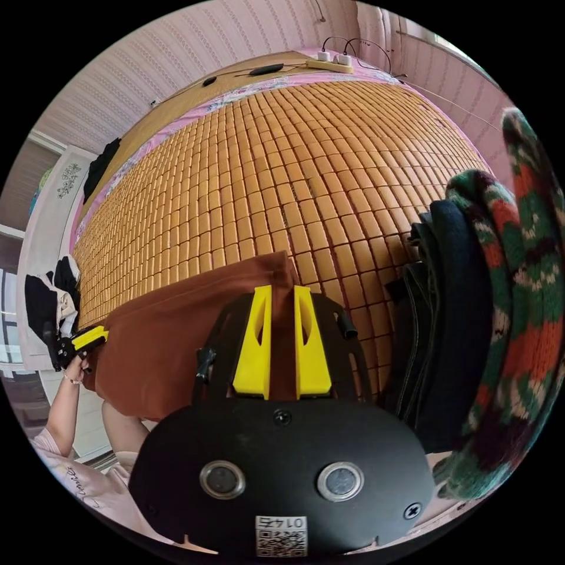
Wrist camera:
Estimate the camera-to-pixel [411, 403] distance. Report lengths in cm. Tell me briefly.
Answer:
Depth: 9.7 centimeters.
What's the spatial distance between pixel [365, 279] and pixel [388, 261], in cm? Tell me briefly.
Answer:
That's roughly 3.8 centimeters.
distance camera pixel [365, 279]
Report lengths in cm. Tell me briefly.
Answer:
The camera is 17.6 centimeters from pixel [365, 279].
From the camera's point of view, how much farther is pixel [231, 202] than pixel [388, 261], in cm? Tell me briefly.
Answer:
Approximately 5.7 centimeters.
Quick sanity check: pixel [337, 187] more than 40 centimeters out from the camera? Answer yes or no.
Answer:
No
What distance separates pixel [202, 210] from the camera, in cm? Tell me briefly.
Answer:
23.8 centimeters from the camera.
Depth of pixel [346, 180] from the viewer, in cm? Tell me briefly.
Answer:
That's 19.1 centimeters.
